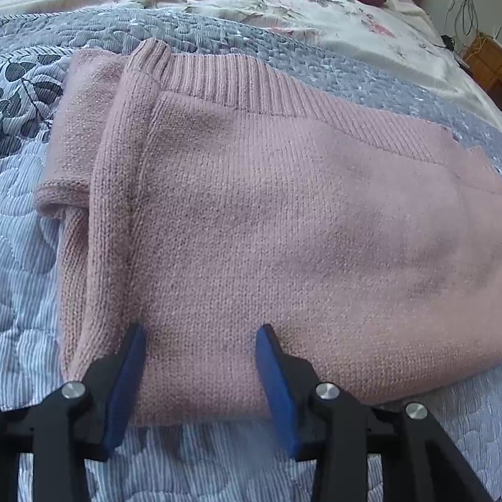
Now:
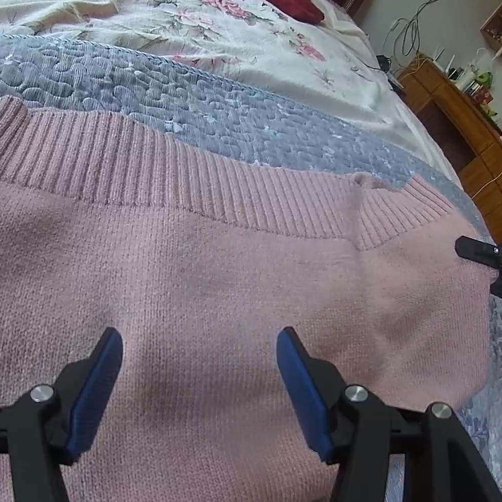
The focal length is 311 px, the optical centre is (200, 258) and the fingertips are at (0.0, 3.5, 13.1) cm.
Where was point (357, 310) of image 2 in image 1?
[461, 219]
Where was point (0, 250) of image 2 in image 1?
[181, 130]
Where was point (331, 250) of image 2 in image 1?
[434, 171]
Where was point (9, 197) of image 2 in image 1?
[180, 99]
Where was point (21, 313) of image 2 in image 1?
[205, 175]
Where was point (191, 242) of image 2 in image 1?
[335, 141]
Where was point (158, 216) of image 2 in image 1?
[305, 123]
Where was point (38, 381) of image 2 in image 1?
[223, 231]
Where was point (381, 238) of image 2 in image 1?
[470, 172]
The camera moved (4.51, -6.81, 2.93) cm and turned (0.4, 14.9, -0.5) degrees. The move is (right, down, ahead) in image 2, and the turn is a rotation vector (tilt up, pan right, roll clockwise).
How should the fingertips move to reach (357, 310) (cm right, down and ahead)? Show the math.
In image 1: (461, 219)
Lens distortion: too large to triangulate
Estimated depth: about 20.8 cm
Right of the camera: about 11.7 cm
Down from the camera: about 3.8 cm
Offset = (right, down, depth) - fingertips = (11.7, 3.8, 20.8) - (0.0, 3.5, 13.1) = (11.7, 0.3, 7.7) cm
Between the fingers? no
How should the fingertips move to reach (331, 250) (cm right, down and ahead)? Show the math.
In image 1: (434, 171)
Lens distortion: too large to triangulate
Estimated depth: about 22.4 cm
Right of the camera: about 10.1 cm
Down from the camera: about -0.6 cm
Offset = (right, down, depth) - fingertips = (10.1, -0.6, 22.4) - (0.0, 3.5, 13.1) = (10.1, -4.1, 9.3) cm
Between the fingers? no
